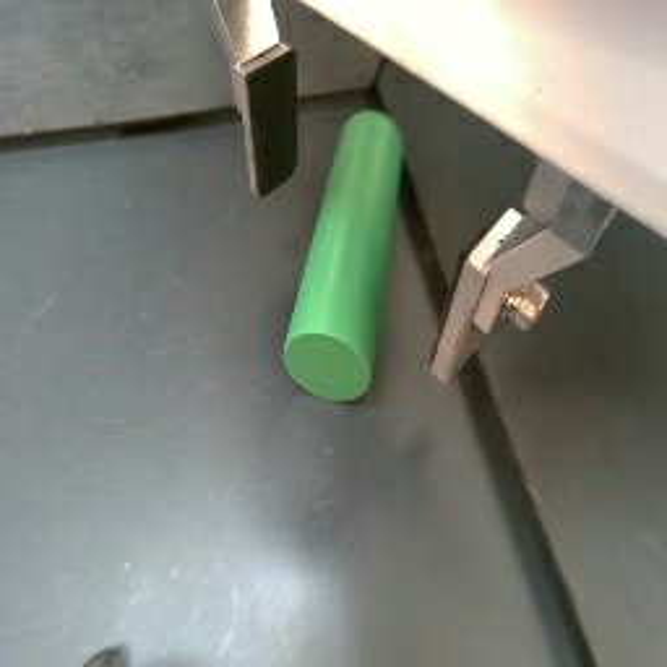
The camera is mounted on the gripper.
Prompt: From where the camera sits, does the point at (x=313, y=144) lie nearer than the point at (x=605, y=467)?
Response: no

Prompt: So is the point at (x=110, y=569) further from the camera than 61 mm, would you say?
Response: yes

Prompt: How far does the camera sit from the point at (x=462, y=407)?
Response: About 159 mm from the camera.

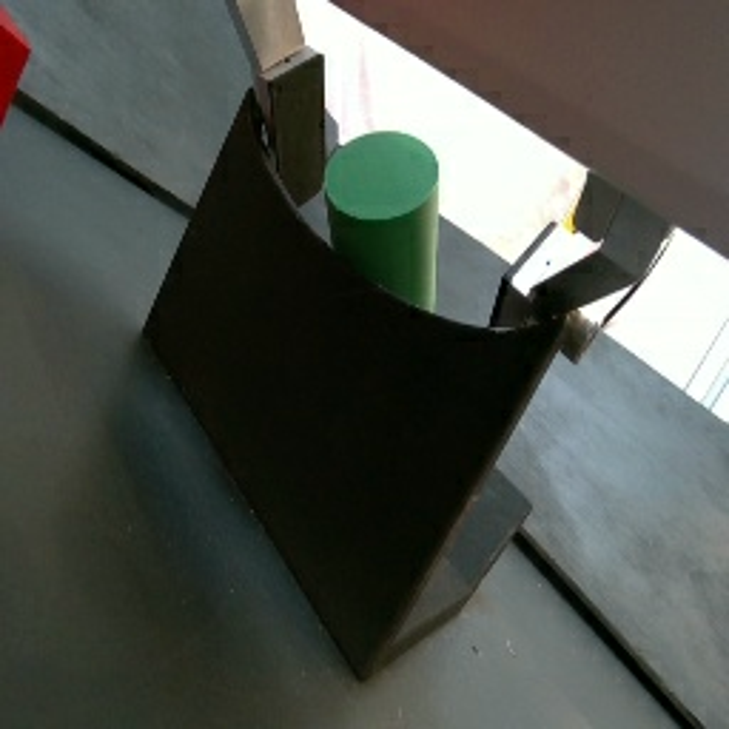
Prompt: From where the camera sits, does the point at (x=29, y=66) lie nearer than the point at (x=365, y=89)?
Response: yes

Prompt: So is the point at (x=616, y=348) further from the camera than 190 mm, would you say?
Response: yes

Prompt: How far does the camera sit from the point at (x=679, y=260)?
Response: About 478 mm from the camera.

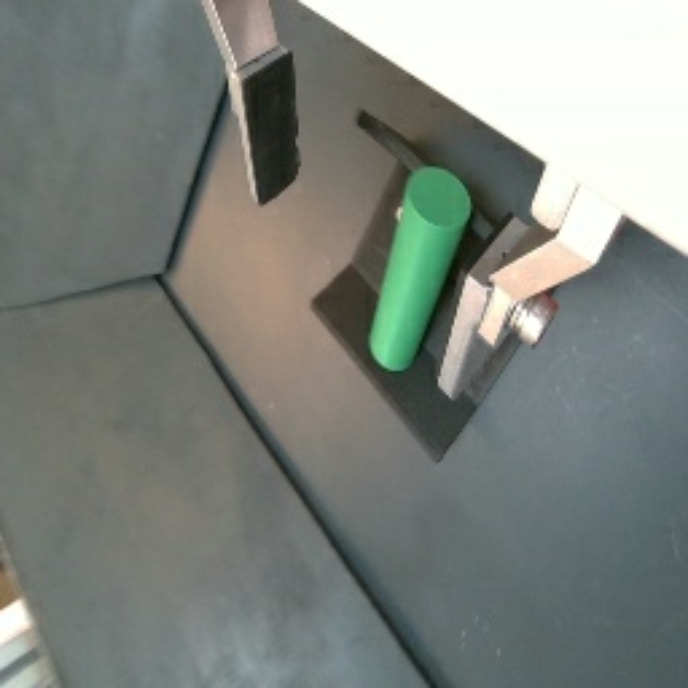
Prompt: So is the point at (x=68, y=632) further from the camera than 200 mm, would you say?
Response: yes

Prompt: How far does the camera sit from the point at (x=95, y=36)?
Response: About 339 mm from the camera.

